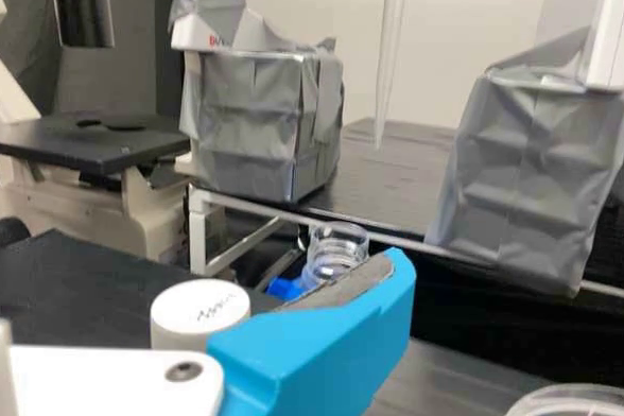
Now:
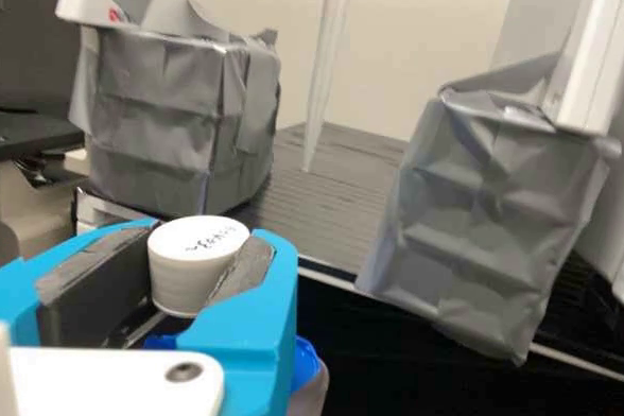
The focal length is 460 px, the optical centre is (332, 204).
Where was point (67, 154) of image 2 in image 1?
[177, 158]
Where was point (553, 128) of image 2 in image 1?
[583, 89]
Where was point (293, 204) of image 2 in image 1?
[361, 186]
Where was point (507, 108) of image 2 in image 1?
[544, 77]
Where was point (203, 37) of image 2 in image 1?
[279, 50]
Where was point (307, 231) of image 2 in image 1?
[377, 206]
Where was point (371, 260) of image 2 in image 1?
[437, 218]
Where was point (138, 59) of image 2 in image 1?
[234, 74]
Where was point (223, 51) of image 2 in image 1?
[300, 59]
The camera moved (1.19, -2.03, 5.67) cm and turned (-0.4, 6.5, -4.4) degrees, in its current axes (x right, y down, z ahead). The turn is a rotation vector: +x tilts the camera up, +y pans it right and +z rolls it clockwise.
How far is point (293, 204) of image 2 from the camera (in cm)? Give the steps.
Match in image 1: (361, 186)
Lens distortion: small
Without the rotation = (361, 186) rotated by (0.4, -6.5, 4.4) degrees = (310, 183)
Disparity in y = 183 - 204 = -21 px
Pixels from centre = 183 - 204 = -21 px
Depth = (focal length * move down - pixels from centre * move ahead) / disparity = (460 * (-2.03) - (-21) * 5.67) / (-21) = (-933.8 - (-119.07)) / (-21) = -814.73 / (-21) = 38.8 cm
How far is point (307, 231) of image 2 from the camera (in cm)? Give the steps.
Match in image 1: (377, 206)
Lens distortion: small
Without the rotation = (377, 206) rotated by (0.4, -6.5, 4.4) degrees = (325, 204)
Disparity in y = 204 - 231 = -27 px
Pixels from centre = 204 - 204 = 0 px
Depth = (focal length * move down - pixels from centre * move ahead) / disparity = (460 * (-2.03) - 0 * 5.67) / (-27) = (-933.8 - 0) / (-27) = -933.8 / (-27) = 34.6 cm
